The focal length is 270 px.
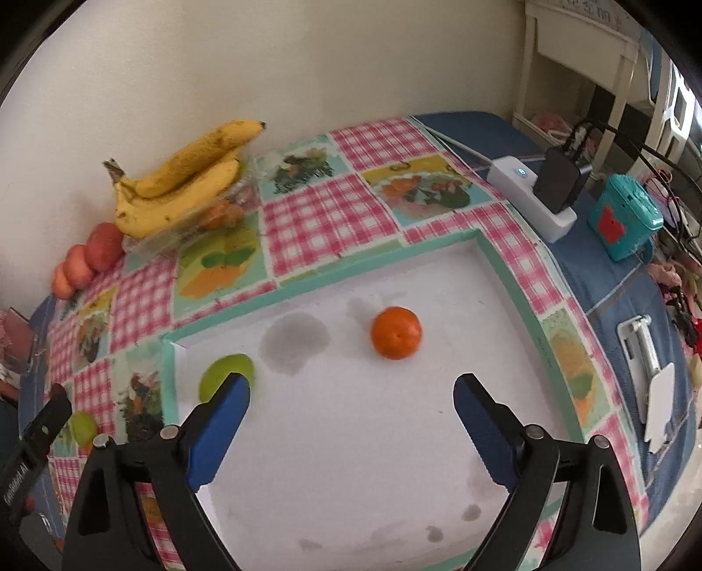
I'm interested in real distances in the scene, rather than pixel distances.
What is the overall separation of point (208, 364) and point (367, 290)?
14.9 centimetres

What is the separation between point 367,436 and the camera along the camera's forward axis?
166mm

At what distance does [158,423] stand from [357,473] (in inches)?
7.39

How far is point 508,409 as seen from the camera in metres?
0.075

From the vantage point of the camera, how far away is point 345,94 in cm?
30.7

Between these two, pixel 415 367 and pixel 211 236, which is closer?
pixel 415 367

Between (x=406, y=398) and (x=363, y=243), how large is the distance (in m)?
0.134

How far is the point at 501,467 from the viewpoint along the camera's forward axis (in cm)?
6.1

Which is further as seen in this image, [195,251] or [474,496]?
[195,251]

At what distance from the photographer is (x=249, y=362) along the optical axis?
18.8 centimetres

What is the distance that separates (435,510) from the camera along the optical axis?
0.446 ft

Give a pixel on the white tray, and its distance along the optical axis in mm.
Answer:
(351, 439), 167 mm

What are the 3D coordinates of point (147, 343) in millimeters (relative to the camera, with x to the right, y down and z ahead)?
(-212, 44, 222)

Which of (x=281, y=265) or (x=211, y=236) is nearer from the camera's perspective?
(x=281, y=265)

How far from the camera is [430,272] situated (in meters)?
0.214

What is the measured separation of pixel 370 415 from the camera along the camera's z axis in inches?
6.80

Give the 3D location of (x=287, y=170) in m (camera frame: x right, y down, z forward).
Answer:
(-0.082, -0.173, 0.318)

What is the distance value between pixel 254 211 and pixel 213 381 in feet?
0.661
